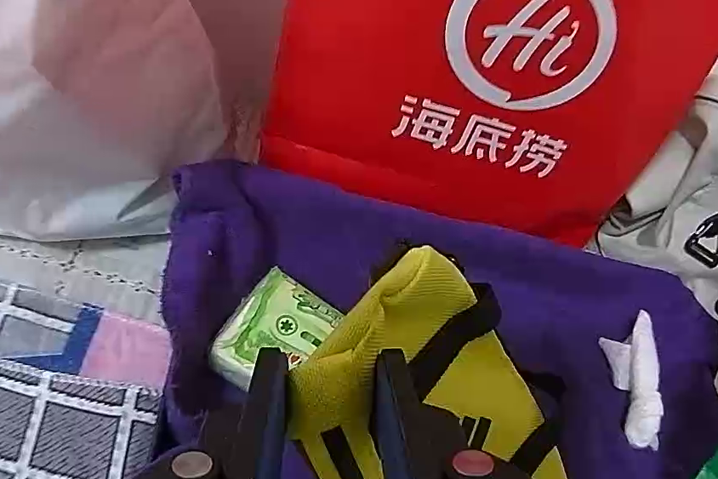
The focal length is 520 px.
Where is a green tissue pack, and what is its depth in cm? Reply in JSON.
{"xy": [270, 327], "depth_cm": 22.8}
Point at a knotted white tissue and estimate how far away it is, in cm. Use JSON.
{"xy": [640, 382], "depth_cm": 26.5}
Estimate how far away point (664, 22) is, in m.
0.202
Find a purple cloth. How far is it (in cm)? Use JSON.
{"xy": [550, 288], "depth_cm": 31.7}
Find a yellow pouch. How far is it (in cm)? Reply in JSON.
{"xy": [406, 322], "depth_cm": 12.7}
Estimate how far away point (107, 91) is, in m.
0.189
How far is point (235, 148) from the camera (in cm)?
30.4
